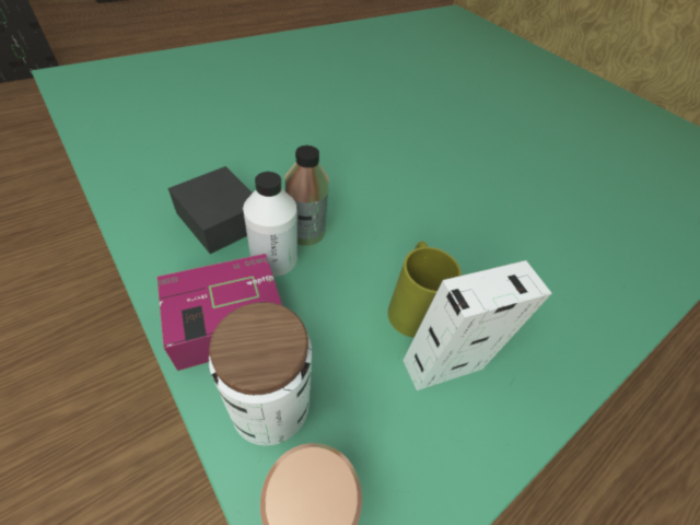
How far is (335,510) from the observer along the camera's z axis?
0.27 meters

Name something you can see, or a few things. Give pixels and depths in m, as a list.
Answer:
- box [208, 303]: 0.423 m
- bottle [271, 223]: 0.450 m
- mug [411, 294]: 0.429 m

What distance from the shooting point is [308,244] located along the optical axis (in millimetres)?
568

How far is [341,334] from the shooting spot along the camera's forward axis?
0.48 meters

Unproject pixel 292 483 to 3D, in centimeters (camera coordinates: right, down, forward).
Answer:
(-4.2, 16.2, 27.8)

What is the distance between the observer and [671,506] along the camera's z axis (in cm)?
94.9

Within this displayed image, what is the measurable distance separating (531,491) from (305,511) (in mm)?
910

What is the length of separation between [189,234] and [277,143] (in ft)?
0.87

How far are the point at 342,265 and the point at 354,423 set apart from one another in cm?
22.1

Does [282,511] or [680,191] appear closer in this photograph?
[282,511]

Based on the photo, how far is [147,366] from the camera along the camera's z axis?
1.03 m

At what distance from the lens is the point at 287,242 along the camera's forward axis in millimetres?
485

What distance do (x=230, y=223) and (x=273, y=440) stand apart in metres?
0.29

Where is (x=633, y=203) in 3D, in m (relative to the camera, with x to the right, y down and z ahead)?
(0.537, -0.111, 0.719)

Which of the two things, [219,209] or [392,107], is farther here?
[392,107]

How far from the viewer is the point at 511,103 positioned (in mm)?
923

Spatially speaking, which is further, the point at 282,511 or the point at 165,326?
the point at 165,326

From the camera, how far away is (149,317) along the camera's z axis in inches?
18.47
